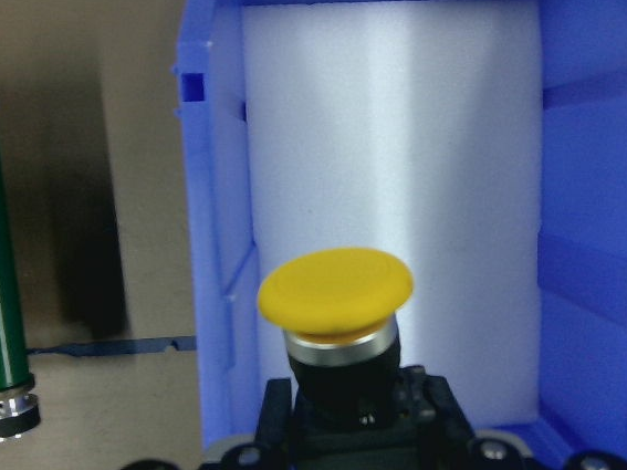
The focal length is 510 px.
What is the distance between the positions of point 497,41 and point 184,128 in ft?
0.647

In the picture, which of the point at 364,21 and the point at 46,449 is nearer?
the point at 364,21

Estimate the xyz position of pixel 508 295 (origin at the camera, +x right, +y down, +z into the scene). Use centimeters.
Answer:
(11.9, 3.7, 31.5)

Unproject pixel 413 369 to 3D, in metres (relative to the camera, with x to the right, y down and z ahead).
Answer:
(0.030, 0.040, 0.155)

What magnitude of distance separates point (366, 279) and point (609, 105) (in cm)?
17.4

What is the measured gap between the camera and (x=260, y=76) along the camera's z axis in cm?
28.9

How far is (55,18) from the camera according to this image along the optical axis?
310mm

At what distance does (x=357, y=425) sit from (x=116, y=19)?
0.285 metres

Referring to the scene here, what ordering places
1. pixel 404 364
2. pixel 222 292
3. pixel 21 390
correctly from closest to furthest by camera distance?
pixel 222 292, pixel 21 390, pixel 404 364

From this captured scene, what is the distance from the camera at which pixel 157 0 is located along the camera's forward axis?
0.310 m

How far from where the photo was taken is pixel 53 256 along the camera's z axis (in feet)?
1.092

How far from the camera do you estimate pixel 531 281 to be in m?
0.313

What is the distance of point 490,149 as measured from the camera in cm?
30.0

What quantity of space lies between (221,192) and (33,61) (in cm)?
19.7

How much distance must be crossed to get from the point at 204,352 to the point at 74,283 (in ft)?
0.582

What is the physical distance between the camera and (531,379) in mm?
324

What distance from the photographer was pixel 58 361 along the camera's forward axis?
34.5cm

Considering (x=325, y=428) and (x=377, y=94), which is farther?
(x=377, y=94)

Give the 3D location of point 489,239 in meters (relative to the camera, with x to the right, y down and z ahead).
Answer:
(0.106, 0.003, 0.309)

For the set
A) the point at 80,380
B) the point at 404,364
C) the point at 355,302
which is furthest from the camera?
the point at 80,380

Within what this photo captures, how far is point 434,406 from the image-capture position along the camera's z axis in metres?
0.139

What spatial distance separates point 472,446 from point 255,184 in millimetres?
210
